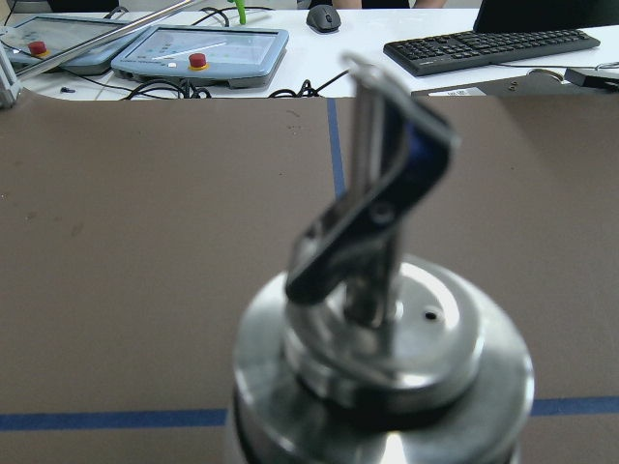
**The keyboard at (494,43) is how far from the camera?**
~920 millimetres

**What's the distance to the point at (221,403) from the camera position?**
~265 millimetres

**If I'm looking through this camera, how far away is the point at (364,189)?**
~128 millimetres

**Would the point at (358,303) be farther from the viewpoint than the point at (213,161)? Reply YES or NO.**
NO

**Is the point at (144,217) at less than 700 millimetres from the camera? Reply YES or NO.**
YES

**Judge whether the point at (398,264) lies more than 210 millimetres away from the camera. Reply YES or NO.**
NO

**At what distance from the camera does the point at (599,393) appear?**
~270 millimetres

